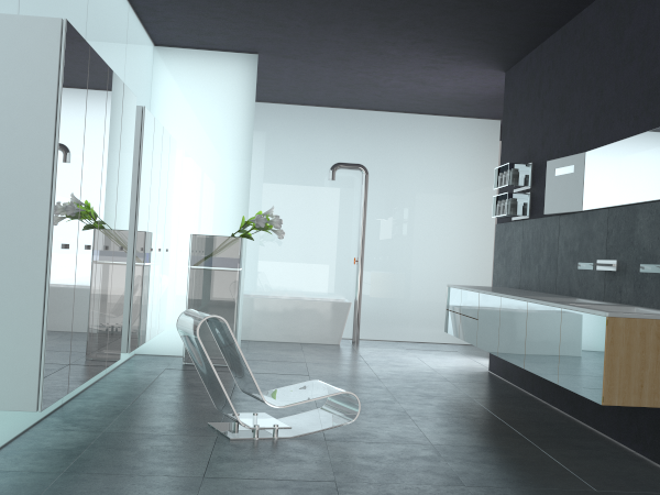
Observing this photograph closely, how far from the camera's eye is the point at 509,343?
8.13m

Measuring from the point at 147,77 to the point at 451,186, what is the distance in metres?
6.15

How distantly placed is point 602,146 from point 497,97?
19.8 ft

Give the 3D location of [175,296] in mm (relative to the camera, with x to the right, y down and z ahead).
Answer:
(-1880, 598, 12034)

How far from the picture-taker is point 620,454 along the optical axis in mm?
7023

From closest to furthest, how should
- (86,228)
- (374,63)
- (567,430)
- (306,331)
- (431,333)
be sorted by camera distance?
(86,228) → (567,430) → (374,63) → (306,331) → (431,333)

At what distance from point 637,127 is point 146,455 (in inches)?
173

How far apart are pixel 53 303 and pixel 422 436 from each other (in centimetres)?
307

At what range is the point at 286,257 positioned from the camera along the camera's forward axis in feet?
52.3

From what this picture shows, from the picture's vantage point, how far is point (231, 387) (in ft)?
31.3

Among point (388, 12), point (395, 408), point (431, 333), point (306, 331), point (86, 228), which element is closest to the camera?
point (86, 228)

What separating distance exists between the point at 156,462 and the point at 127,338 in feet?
9.55

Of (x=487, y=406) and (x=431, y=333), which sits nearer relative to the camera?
(x=487, y=406)

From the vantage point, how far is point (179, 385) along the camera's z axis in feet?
31.3

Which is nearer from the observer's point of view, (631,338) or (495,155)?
(631,338)

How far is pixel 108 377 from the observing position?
9.79 m

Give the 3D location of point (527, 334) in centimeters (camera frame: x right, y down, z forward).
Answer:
(155, 69, 758)

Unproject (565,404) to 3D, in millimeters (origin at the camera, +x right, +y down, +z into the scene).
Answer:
(2180, 1449, 8912)

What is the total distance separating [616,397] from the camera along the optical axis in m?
5.76

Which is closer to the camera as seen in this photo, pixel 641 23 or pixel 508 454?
pixel 508 454

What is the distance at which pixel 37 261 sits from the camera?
5562 millimetres

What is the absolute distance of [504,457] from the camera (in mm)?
6734

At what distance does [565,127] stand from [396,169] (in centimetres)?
672
